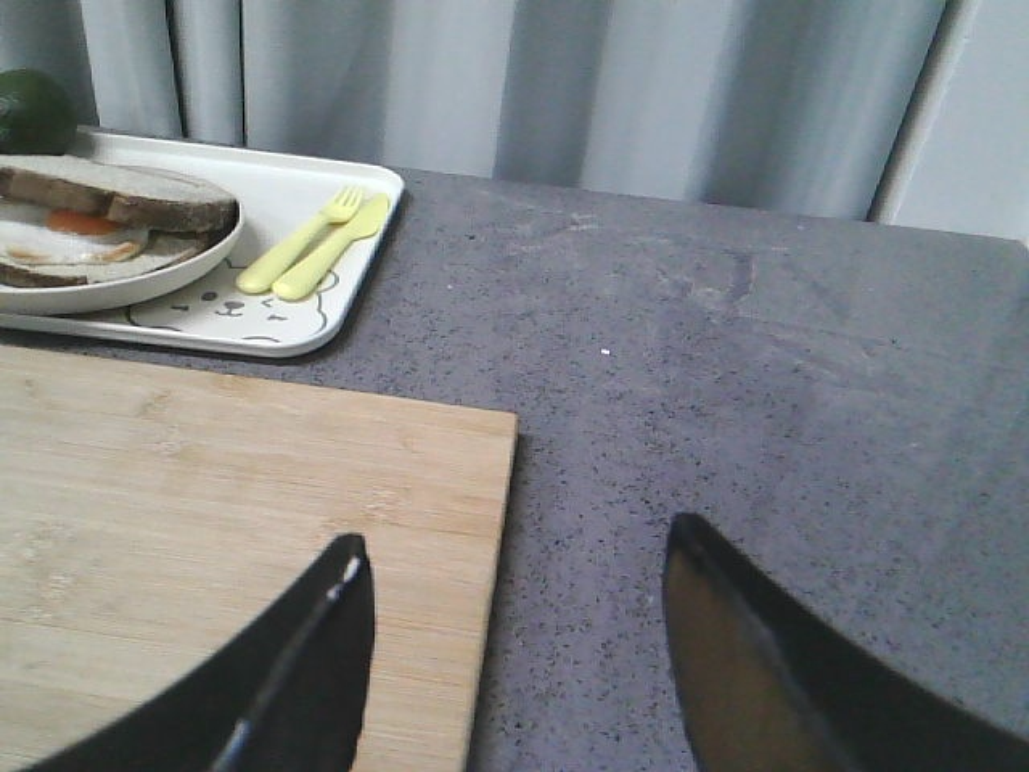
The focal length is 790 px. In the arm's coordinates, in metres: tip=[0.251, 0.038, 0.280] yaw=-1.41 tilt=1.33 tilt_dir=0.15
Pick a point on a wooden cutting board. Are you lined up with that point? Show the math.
Wooden cutting board: at (169, 494)
Going straight down, the gripper lands: below the picture
Error right in the picture ≈ -0.140 m
Error up in the picture ≈ 0.170 m
Picture right, in the arm's axes = (cos(yaw), sin(yaw)) = (cos(-1.41), sin(-1.41)) = (0.160, -0.987)
Picture up, in the arm's axes = (-sin(yaw), cos(yaw)) = (0.987, 0.160)
Move = error right × picture right + error up × picture up = -0.140 × (0.160, -0.987) + 0.170 × (0.987, 0.160) = (0.145, 0.165) m
Target = tip + move = (0.251, 0.038) + (0.145, 0.165) = (0.396, 0.203) m
Length of the move = √(0.145² + 0.165²) = 0.220 m
Lined up (within 0.02 m)? 0.220 ≥ 0.02, so no
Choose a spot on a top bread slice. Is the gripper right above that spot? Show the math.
Top bread slice: at (158, 200)
Going straight down, the gripper lands: below the picture
Error right in the picture ≈ -0.202 m
Error up in the picture ≈ 0.357 m
Picture right, in the arm's axes = (cos(yaw), sin(yaw)) = (cos(-1.41), sin(-1.41)) = (0.160, -0.987)
Picture up, in the arm's axes = (-sin(yaw), cos(yaw)) = (0.987, 0.160)
Move = error right × picture right + error up × picture up = -0.202 × (0.160, -0.987) + 0.357 × (0.987, 0.160) = (0.320, 0.256) m
Target = tip + move = (0.251, 0.038) + (0.320, 0.256) = (0.571, 0.294) m
Length of the move = √(0.320² + 0.256²) = 0.410 m
Lined up (within 0.02 m)? 0.410 ≥ 0.02, so no
